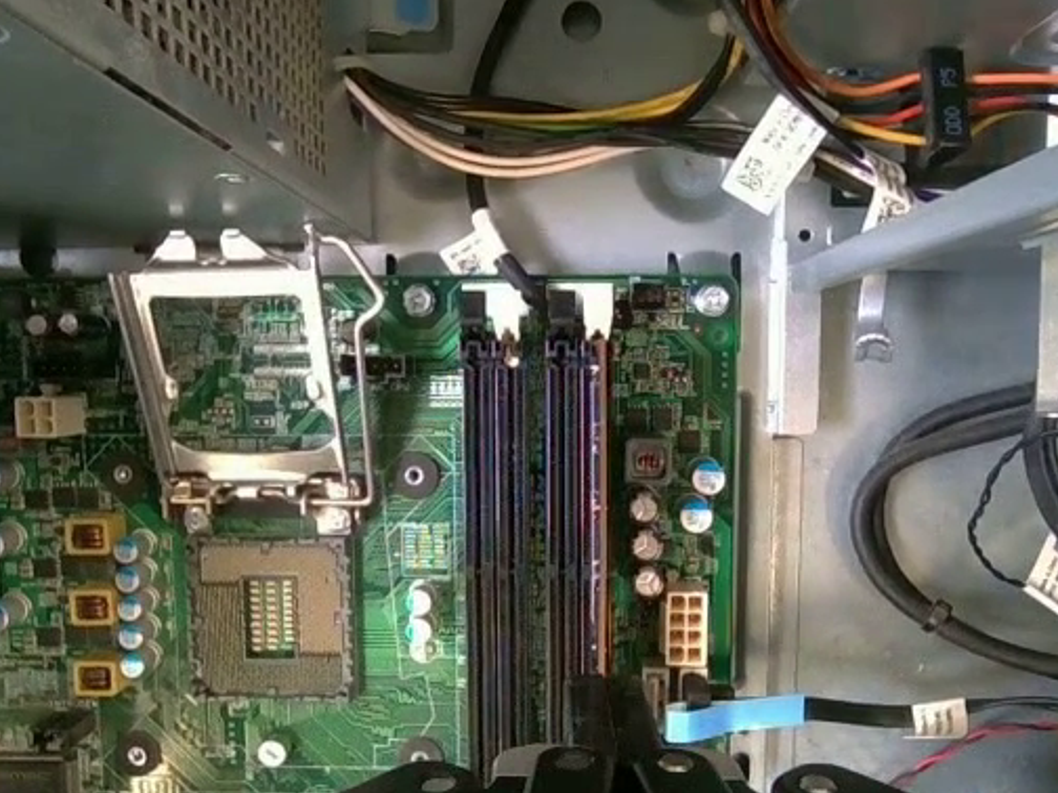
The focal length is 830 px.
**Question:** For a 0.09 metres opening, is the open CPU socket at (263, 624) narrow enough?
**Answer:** Yes

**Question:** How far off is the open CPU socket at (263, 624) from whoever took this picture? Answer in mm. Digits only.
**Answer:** 213

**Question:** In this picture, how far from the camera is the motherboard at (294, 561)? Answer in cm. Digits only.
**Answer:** 21.0

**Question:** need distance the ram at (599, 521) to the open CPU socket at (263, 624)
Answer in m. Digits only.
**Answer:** 0.092

